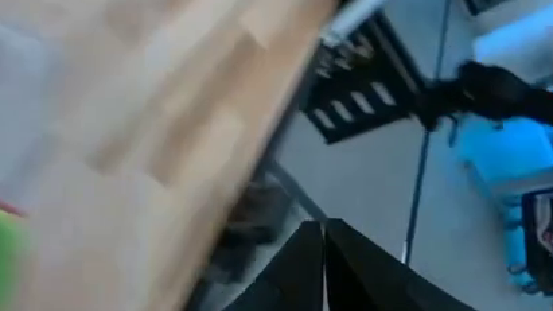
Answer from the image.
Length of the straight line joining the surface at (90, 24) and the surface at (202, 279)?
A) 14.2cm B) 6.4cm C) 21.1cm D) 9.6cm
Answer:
C
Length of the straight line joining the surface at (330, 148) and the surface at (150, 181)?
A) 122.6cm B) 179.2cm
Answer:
B
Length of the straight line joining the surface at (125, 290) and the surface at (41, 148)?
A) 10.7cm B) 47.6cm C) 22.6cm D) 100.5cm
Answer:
A
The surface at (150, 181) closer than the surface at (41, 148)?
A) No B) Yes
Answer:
A
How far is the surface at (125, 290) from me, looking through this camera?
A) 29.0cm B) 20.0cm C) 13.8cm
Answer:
A
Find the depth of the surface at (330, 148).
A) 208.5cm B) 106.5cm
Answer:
A
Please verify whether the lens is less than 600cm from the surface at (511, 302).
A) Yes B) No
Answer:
A
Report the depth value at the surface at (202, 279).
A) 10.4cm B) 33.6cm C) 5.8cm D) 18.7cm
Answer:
B
